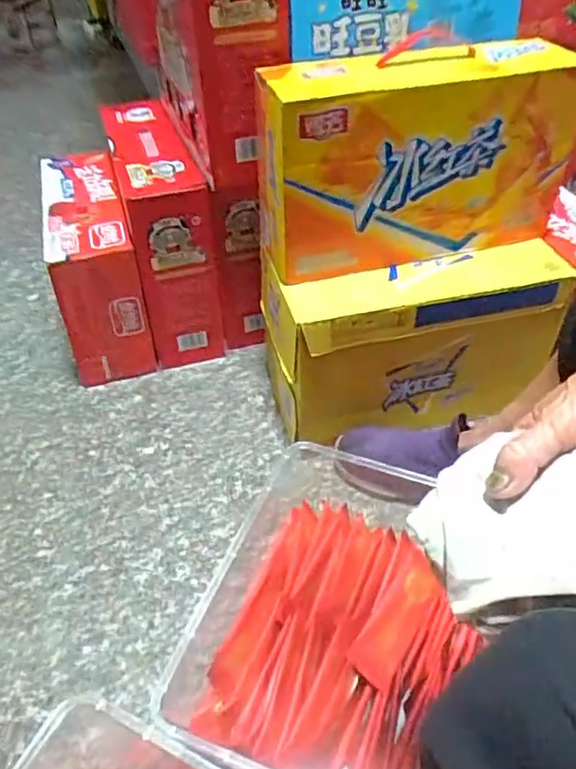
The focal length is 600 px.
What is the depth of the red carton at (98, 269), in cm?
101.0
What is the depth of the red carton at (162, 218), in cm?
100.1
